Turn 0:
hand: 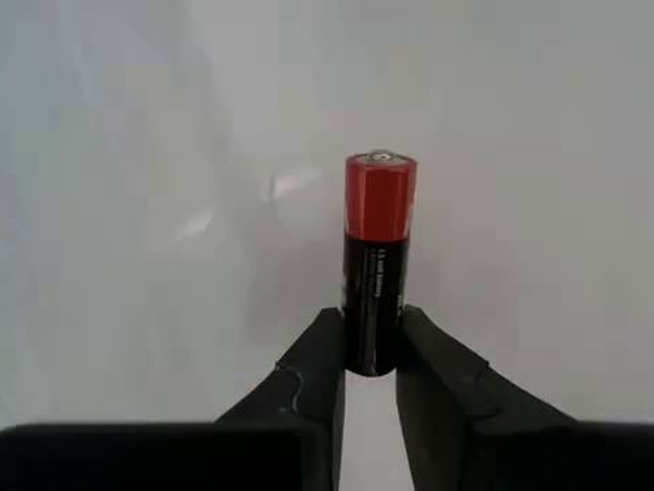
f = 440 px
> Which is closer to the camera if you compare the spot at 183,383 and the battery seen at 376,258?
the battery seen at 376,258
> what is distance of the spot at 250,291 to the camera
roughly 17.6 cm
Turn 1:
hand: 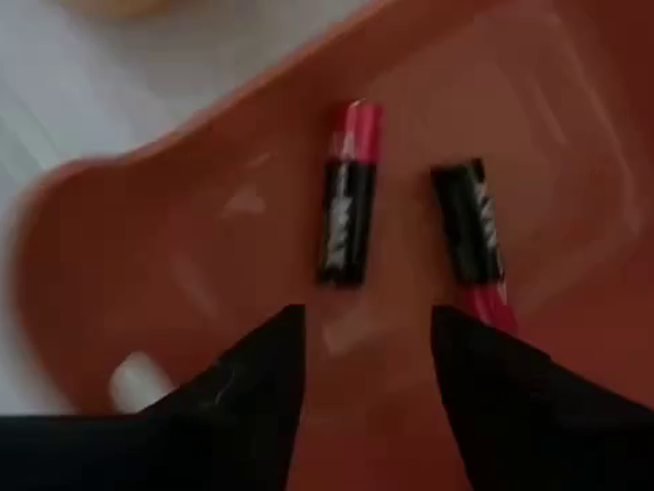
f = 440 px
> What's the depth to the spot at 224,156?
roughly 12.5 cm
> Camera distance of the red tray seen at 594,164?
roughly 13.0 cm
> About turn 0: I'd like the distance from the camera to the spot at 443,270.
roughly 16.7 cm
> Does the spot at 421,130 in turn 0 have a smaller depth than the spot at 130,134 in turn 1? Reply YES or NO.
NO
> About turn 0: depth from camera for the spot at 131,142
roughly 18.0 cm
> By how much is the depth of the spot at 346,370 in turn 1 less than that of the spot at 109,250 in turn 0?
4.8 cm
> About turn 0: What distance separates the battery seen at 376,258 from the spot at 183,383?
roughly 12.9 cm
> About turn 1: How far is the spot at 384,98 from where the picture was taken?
roughly 12.5 cm
